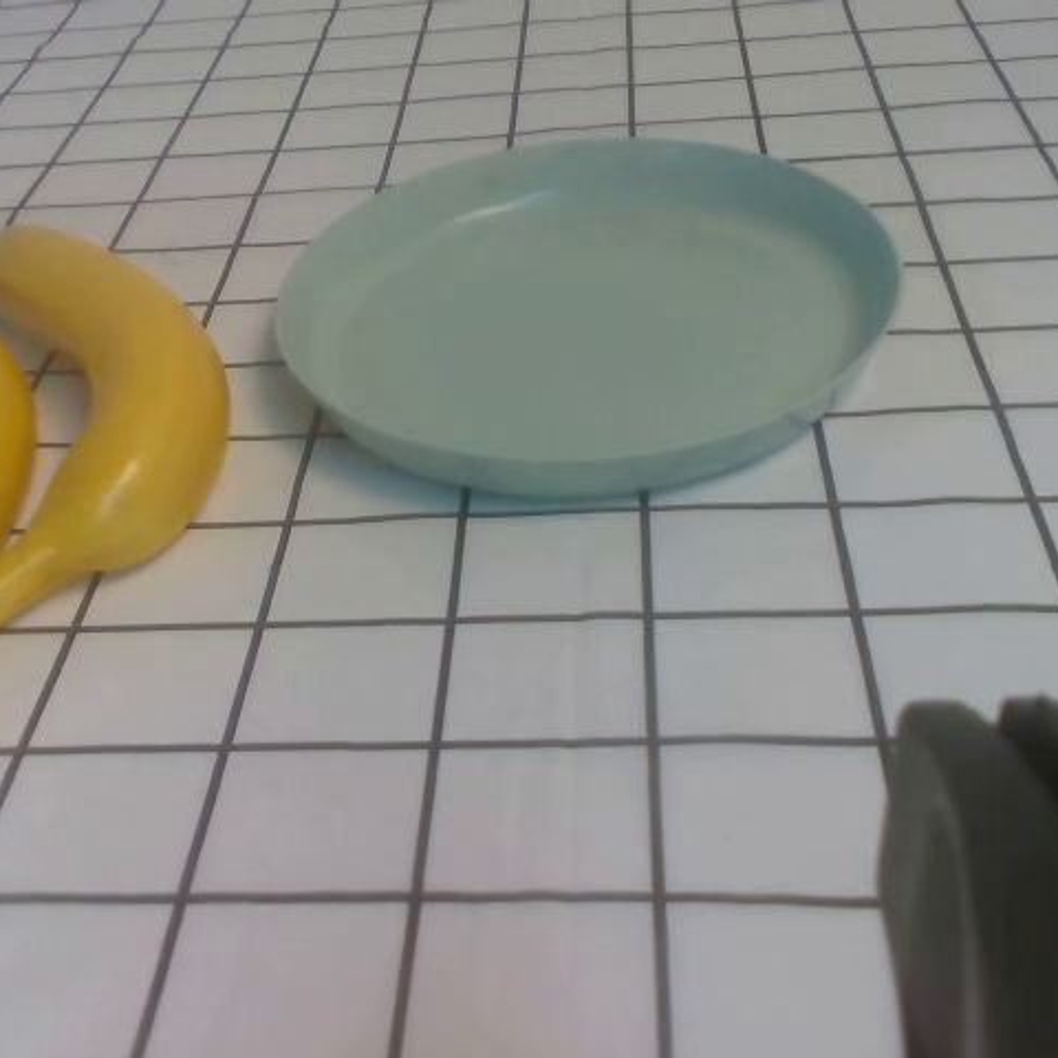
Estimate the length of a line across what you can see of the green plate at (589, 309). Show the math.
Physical size ≈ 20.0 cm
Opposite edges: (274, 319), (891, 319)
Size in the image = 891 − 274 = 617 px
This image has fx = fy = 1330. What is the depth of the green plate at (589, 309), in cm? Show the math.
Distance = focal length × physical size ÷ size in the image = 1330 × 20.0 ÷ 617 = 43.1 cm
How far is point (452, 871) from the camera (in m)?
0.292
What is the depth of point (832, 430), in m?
0.404
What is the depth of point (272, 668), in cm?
34.9
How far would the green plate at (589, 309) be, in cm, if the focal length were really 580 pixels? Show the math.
Distance = focal length × physical size ÷ size in the image = 580 × 20.0 ÷ 617 = 18.8 cm
